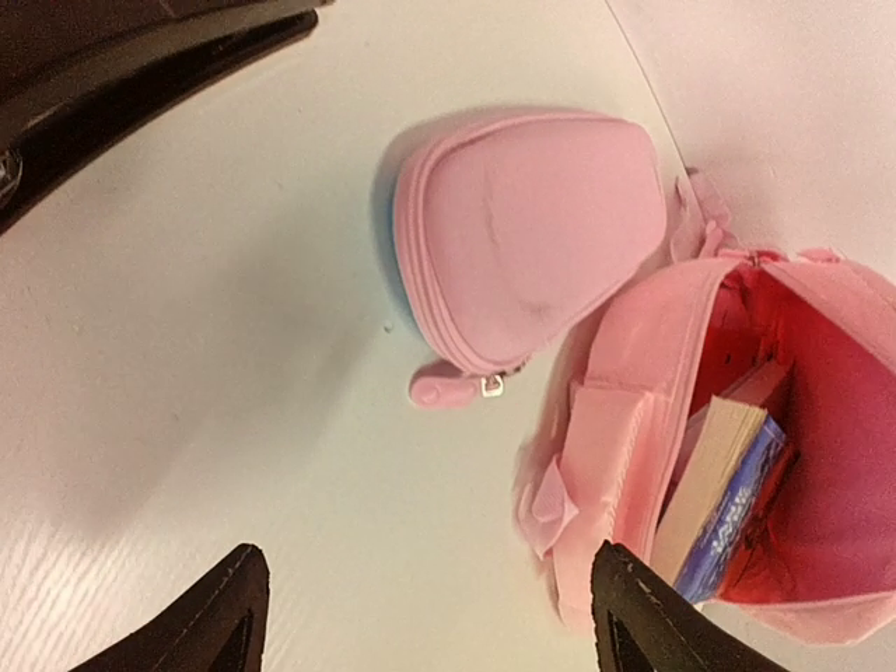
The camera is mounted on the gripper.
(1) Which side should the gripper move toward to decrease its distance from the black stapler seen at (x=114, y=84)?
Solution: left
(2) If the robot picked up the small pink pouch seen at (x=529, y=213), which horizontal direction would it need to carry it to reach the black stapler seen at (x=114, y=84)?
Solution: left
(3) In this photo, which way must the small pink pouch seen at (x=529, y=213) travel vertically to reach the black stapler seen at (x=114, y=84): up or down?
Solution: up
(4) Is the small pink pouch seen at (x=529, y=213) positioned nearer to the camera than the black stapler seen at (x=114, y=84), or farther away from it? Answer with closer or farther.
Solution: farther
